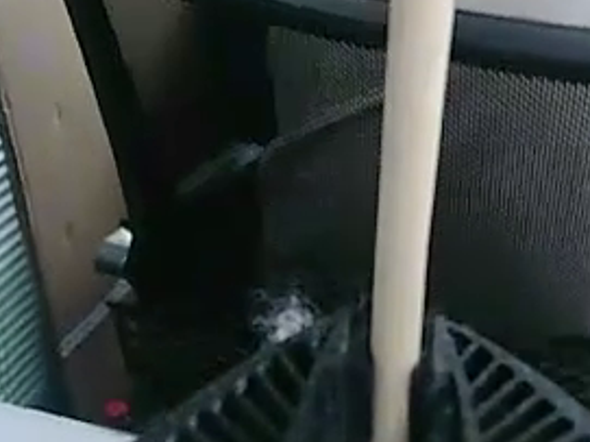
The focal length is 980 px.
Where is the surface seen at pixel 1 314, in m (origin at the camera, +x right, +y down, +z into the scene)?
(-0.357, 0.114, 1.279)

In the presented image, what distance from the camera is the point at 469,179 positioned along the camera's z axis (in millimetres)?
614

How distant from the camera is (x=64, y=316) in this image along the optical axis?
1345 millimetres

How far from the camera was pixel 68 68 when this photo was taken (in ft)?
4.078

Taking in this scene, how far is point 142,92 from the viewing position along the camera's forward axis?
70.2 centimetres

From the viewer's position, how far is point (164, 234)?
0.793m

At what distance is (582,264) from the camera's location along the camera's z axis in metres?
0.625

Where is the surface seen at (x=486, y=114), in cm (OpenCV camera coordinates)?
(11.5, -6.5, 58.3)

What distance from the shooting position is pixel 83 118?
129.2cm

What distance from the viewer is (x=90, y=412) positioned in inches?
52.97

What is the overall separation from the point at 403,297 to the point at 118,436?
0.385 m

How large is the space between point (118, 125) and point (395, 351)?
629mm

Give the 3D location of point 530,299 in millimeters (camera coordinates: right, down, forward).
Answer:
(158, 54, 652)

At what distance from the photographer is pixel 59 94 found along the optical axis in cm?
123.4
